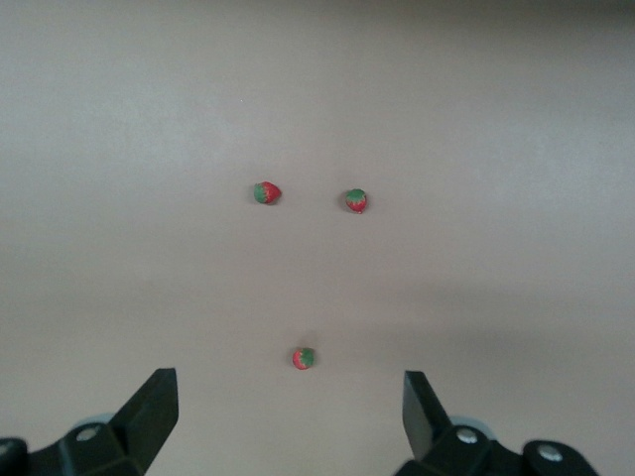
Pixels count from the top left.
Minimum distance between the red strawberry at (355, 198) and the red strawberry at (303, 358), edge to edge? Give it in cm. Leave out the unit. 22.5
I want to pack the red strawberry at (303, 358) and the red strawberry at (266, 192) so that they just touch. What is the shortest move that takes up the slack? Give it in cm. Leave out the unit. 22.9
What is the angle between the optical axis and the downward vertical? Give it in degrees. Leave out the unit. 7
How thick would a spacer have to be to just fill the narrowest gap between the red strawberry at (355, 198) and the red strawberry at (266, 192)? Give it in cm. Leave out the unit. 9.6
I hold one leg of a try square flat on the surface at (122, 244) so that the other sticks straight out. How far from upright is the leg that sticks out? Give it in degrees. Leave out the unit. 0
